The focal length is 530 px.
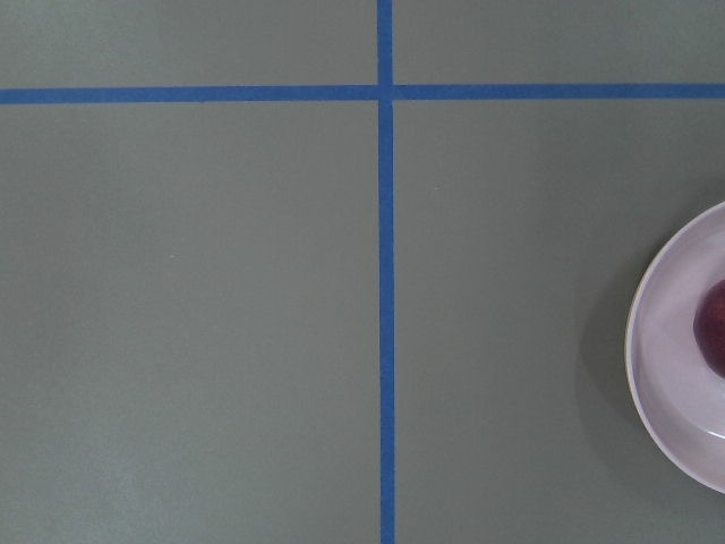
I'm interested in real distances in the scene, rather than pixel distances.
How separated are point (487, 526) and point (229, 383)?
20.8 centimetres

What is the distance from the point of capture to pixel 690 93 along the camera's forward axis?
35.5 centimetres

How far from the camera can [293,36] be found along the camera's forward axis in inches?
13.95

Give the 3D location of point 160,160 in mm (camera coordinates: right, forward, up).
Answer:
(-138, 359, 78)

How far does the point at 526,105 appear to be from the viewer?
356mm

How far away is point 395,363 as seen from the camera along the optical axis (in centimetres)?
36.6

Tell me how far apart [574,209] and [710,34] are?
0.488ft

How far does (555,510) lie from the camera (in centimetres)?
37.1

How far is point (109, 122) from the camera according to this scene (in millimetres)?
358

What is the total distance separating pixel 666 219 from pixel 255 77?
29.7cm

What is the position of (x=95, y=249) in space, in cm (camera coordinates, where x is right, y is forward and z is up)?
(-18.4, 36.3, 1.7)

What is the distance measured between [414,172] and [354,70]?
80mm

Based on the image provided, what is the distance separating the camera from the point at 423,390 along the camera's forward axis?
367 millimetres

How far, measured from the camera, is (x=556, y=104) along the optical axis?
35.6 cm

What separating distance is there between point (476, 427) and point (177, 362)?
0.21 meters

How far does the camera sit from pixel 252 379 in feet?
1.20

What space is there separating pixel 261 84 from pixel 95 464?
11.39 inches

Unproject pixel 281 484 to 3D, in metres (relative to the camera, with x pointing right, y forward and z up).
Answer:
(-0.057, 0.371, -0.148)
